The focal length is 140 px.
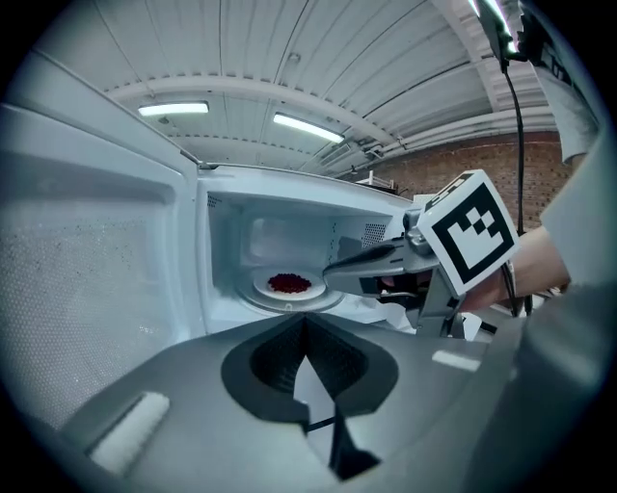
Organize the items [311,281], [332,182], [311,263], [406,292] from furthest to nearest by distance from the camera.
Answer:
[311,263]
[311,281]
[332,182]
[406,292]

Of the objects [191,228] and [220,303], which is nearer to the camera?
[191,228]

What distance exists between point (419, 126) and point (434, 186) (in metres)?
1.062

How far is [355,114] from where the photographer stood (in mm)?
1795

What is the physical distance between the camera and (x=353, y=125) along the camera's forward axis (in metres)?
1.912

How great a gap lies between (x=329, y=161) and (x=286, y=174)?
3823mm

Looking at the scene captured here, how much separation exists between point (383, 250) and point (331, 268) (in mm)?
66

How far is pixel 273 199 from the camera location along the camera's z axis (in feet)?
0.599

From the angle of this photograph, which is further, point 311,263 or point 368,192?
point 311,263

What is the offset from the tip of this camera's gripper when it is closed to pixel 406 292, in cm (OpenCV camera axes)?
(8.9, -0.5, 1.1)

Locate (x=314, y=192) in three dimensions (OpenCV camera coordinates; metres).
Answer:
(0.011, -0.066, 0.183)

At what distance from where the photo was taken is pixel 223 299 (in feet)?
0.733

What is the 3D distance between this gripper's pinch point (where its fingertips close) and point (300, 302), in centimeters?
14.9

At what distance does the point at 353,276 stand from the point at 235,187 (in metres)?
0.166

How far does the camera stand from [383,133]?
79.71 inches

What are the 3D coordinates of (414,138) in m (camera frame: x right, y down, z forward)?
(1.804, -1.750, 1.780)

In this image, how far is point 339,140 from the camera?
87.21 inches

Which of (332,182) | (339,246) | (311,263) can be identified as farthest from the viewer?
(311,263)

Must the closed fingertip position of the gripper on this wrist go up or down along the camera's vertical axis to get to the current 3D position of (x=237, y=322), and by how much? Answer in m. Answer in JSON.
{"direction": "down", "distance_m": 0.063}

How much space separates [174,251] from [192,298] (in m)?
0.064

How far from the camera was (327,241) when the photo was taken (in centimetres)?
48.2

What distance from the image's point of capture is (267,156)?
3601mm

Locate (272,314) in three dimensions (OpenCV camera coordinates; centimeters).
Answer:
(-5.4, 11.6, 21.8)

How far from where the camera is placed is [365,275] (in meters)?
0.130

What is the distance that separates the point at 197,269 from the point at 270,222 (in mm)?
300

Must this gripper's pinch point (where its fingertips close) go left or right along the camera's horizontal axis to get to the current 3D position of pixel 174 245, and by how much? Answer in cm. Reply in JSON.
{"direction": "left", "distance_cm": 13.2}
